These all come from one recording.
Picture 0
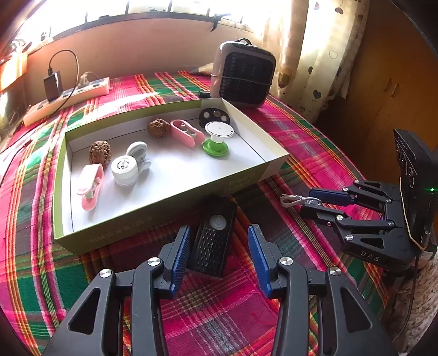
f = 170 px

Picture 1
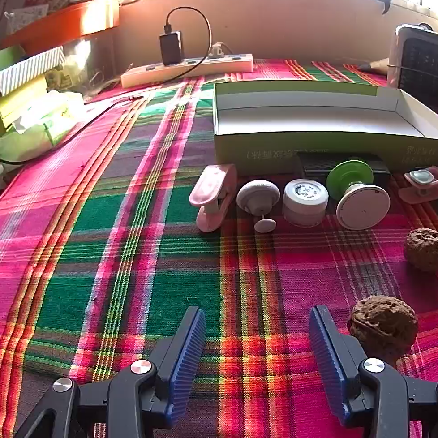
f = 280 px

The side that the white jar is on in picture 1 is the right.
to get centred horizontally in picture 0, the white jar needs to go right.
